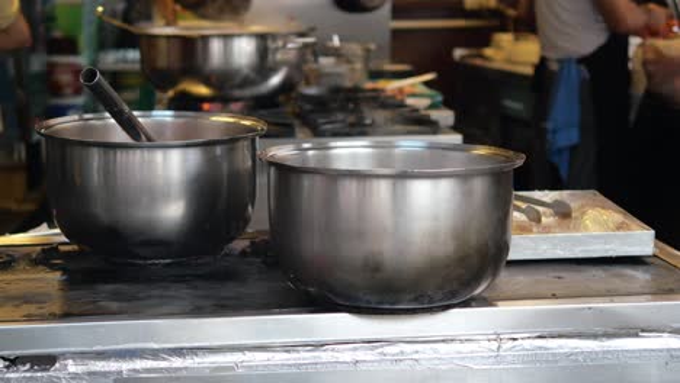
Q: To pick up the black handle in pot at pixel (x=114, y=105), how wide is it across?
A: 0.1ft
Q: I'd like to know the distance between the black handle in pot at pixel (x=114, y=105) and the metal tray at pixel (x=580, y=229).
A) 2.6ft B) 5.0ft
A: A) 2.6ft
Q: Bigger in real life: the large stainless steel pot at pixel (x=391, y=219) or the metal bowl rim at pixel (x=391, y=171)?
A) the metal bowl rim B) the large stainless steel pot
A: A) the metal bowl rim
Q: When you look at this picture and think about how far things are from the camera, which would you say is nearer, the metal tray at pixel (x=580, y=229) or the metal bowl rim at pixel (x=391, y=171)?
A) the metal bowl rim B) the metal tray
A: A) the metal bowl rim
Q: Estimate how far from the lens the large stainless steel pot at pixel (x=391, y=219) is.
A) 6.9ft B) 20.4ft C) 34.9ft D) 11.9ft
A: A) 6.9ft
